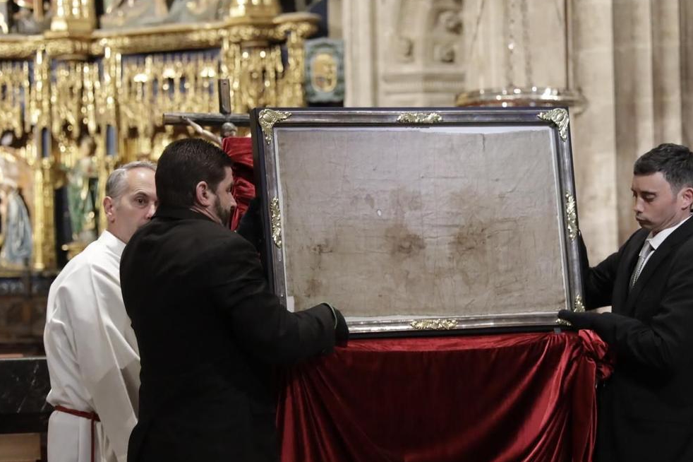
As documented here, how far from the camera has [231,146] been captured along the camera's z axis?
4629 millimetres

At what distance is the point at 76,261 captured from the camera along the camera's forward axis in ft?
15.6

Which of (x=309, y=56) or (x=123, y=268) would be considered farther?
(x=309, y=56)

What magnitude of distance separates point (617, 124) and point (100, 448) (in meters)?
5.92

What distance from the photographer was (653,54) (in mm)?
9964

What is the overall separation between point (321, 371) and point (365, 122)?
26.7 inches

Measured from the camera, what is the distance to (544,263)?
4.41m

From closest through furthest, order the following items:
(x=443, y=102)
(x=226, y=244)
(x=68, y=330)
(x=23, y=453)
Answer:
(x=226, y=244), (x=68, y=330), (x=23, y=453), (x=443, y=102)

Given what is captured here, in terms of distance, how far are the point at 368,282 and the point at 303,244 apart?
184 mm

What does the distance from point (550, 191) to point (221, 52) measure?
30.6ft

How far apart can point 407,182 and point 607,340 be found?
0.66m

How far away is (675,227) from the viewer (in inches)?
169

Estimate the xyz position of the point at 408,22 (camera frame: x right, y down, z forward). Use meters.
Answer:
(0.46, -1.53, 12.77)

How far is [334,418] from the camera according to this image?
4.10 metres

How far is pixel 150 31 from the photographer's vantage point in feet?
45.3

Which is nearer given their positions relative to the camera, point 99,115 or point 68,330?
point 68,330

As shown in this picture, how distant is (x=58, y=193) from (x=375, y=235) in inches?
402

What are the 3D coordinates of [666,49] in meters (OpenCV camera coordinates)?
(1.84, -1.04, 9.93)

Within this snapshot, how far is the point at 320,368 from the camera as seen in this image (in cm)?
409

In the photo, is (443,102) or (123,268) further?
(443,102)

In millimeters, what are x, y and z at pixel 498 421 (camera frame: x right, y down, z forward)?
(372, 465, 4206)

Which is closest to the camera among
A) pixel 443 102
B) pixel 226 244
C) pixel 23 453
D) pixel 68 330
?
pixel 226 244

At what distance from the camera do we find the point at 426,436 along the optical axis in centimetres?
418
